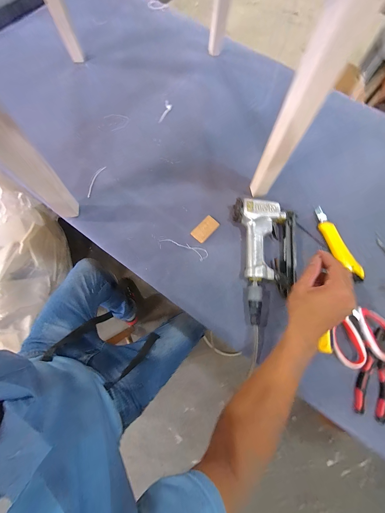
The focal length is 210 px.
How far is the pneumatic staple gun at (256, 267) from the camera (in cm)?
42.0
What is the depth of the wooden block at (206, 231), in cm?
45.8
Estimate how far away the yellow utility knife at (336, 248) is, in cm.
44.9
